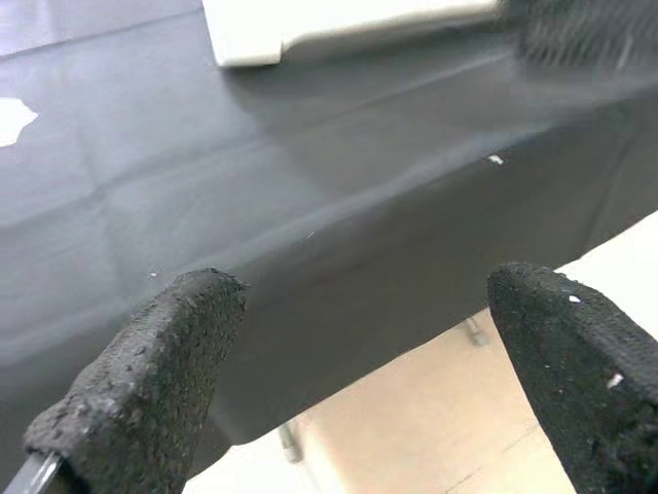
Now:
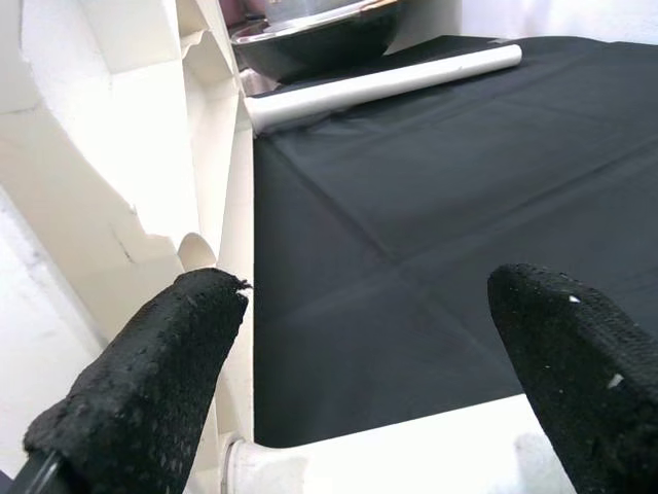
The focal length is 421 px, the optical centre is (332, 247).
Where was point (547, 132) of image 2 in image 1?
out of view
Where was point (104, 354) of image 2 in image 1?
on the gripper
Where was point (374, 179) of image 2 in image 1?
out of view
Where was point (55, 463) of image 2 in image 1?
on the gripper
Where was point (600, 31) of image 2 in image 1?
out of view
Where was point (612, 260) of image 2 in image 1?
out of view
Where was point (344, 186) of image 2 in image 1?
out of view
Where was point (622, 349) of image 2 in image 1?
on the gripper
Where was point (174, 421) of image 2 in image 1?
on the gripper
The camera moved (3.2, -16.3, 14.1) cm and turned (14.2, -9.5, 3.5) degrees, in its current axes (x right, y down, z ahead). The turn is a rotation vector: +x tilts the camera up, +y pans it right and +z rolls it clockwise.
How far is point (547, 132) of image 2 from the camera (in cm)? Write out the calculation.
In image 1: out of view, so can't triangulate
Depth ≈ 41.1 cm
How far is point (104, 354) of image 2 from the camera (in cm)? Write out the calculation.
In image 1: it moves with the camera, so can't triangulate
Depth ≈ 6.4 cm
